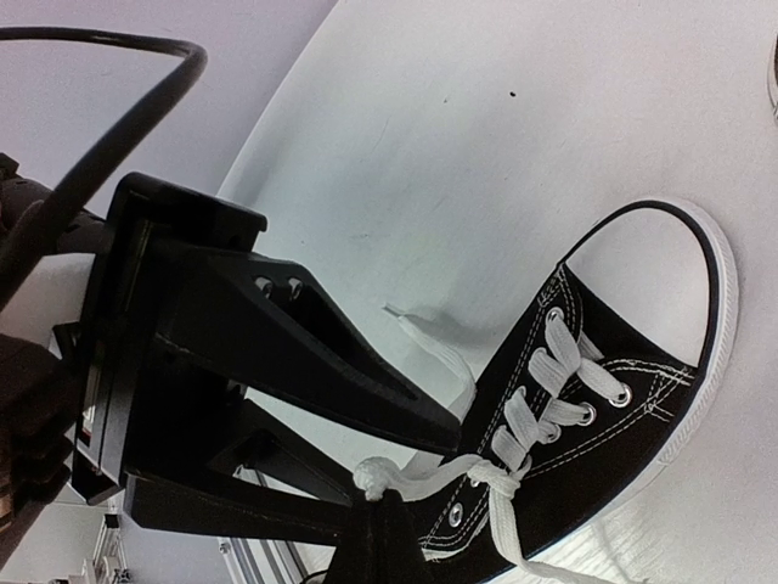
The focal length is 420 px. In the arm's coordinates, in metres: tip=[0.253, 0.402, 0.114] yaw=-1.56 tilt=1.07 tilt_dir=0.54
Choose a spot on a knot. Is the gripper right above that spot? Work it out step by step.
Knot: at (484, 471)
Going straight down, the gripper lands at: (495, 484)
Gap right in the image ≈ -0.003 m
Gap up in the image ≈ 0.005 m
Image right, in the arm's axes = (cos(yaw), sin(yaw)) = (cos(-1.56), sin(-1.56)) = (0.011, -1.000)
Image up, in the arm's axes = (-sin(yaw), cos(yaw)) = (1.000, 0.011)
Move = gap right * image right + gap up * image up = -0.003 * (0.011, -1.000) + 0.005 * (1.000, 0.011) = (0.005, 0.003) m
New position = tip + move = (0.253, 0.402) + (0.005, 0.003) = (0.258, 0.405) m
Length of the move = sqrt(0.005^2 + 0.003^2) = 0.006 m
Lined up (within 0.02 m)? 0.006 < 0.02, so yes
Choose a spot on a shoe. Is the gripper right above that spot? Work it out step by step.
Shoe: at (601, 383)
Going straight down, the gripper lands at: (495, 484)
Gap right in the image ≈ 0.035 m
Gap up in the image ≈ 0.032 m
Image right, in the arm's axes = (cos(yaw), sin(yaw)) = (cos(-1.56), sin(-1.56)) = (0.011, -1.000)
Image up, in the arm's axes = (-sin(yaw), cos(yaw)) = (1.000, 0.011)
Move = gap right * image right + gap up * image up = 0.035 * (0.011, -1.000) + 0.032 * (1.000, 0.011) = (0.032, -0.035) m
New position = tip + move = (0.253, 0.402) + (0.032, -0.035) = (0.285, 0.367) m
Length of the move = sqrt(0.032^2 + (-0.035)^2) = 0.047 m
Lined up (within 0.02 m)? 0.047 >= 0.02, so no
